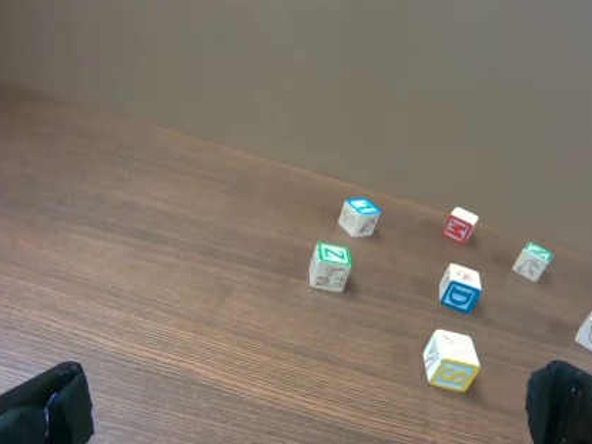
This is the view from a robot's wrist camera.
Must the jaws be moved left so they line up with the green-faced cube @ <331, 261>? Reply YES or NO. NO
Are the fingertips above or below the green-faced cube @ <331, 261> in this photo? The fingertips appear below the green-faced cube @ <331, 261> in the photo.
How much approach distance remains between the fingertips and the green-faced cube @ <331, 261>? It's 10.7in.
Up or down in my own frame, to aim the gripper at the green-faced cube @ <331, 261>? Go down.
